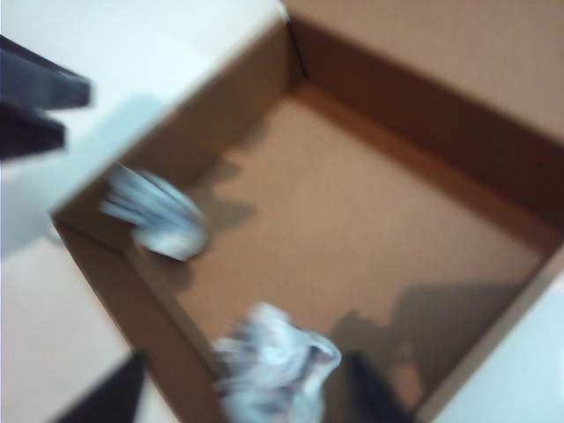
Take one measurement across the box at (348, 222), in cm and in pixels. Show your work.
Real size ≈ 19.8 cm
Edge pixels: (161, 389), (494, 92)
Size in pixels = √((494 − 161)² + (389 − 92)²) = 446 px
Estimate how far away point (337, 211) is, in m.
0.247
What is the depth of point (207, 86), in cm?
25.0
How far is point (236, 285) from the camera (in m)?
0.245
